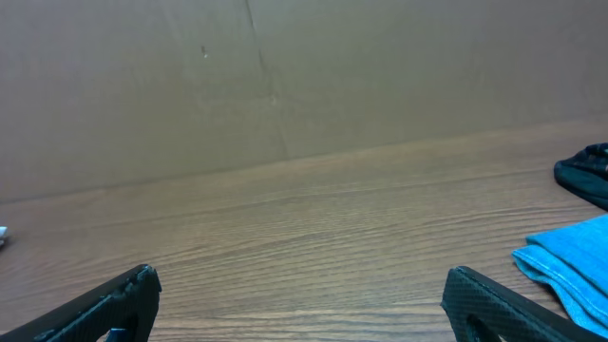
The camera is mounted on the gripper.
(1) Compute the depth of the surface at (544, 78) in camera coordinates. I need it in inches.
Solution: 21.2 in
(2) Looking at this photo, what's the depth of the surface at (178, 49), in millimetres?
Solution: 563 mm
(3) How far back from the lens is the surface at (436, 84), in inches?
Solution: 21.9 in
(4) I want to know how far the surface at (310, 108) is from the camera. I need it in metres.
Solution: 0.596 m
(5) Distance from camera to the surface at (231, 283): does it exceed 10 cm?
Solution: yes
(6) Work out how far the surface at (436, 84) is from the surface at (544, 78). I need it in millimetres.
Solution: 186 mm
